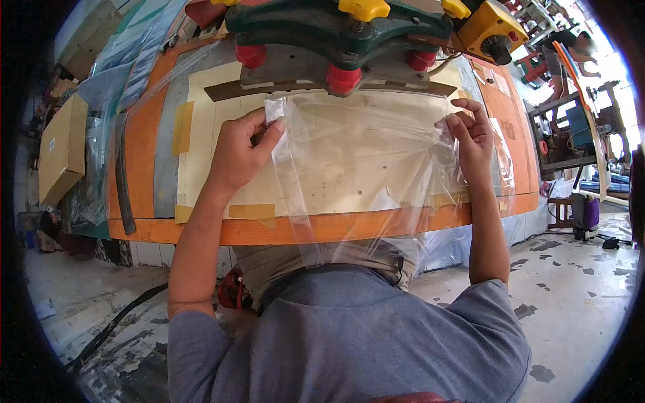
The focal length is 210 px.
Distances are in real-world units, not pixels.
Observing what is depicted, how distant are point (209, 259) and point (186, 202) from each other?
0.119m

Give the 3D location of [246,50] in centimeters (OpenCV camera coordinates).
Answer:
(-10.3, -17.9, 19.1)

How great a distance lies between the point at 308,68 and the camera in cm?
21.6

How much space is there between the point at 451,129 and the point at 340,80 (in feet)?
0.628

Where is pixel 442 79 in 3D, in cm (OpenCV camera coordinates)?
(24.1, -25.2, 34.5)

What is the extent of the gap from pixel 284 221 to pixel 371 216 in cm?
13.9

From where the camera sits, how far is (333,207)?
12.72 inches

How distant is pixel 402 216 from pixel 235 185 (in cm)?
26.2

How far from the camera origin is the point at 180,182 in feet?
1.007

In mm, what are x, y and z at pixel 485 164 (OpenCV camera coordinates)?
(258, -52, 269)

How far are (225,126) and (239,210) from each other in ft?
0.454

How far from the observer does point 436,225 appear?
0.337m

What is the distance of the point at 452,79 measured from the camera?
351mm

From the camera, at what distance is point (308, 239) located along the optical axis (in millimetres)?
321

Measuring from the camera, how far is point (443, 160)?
30.5 centimetres

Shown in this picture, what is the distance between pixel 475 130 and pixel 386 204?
7.91 inches

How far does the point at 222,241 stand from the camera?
0.314m

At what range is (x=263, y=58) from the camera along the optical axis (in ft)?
0.660
